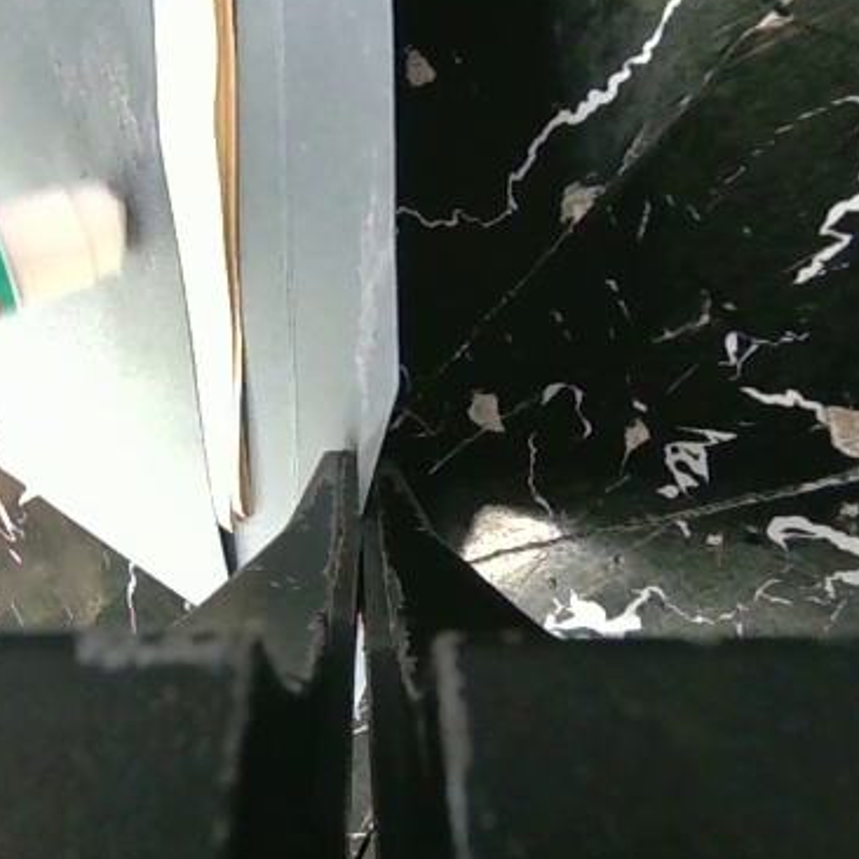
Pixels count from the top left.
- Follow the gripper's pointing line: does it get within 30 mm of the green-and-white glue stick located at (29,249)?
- no
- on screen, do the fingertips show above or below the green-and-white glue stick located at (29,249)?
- below
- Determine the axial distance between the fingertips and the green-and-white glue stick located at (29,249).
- 28 mm
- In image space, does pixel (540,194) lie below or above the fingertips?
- above
